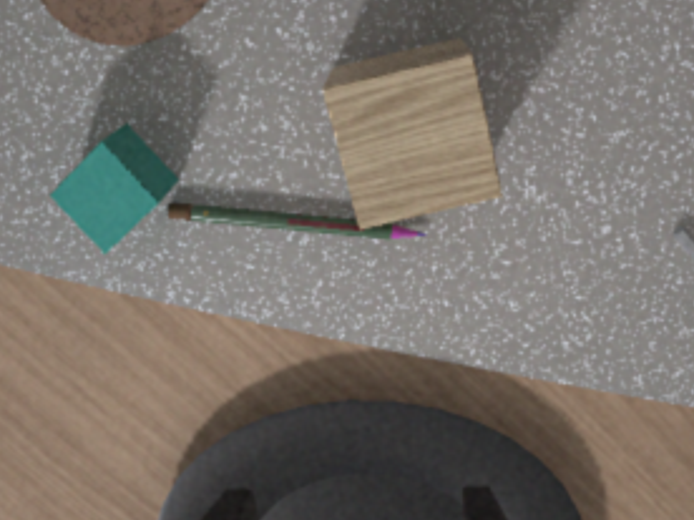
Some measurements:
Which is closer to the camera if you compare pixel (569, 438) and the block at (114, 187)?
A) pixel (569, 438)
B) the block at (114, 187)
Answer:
B) the block at (114, 187)
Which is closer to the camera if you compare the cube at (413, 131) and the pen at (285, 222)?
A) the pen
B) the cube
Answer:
B) the cube
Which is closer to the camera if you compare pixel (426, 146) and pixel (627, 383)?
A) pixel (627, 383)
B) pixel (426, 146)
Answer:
B) pixel (426, 146)
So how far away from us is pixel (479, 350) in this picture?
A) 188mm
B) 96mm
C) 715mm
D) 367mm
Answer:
D) 367mm
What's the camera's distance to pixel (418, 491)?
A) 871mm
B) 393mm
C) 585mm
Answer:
B) 393mm
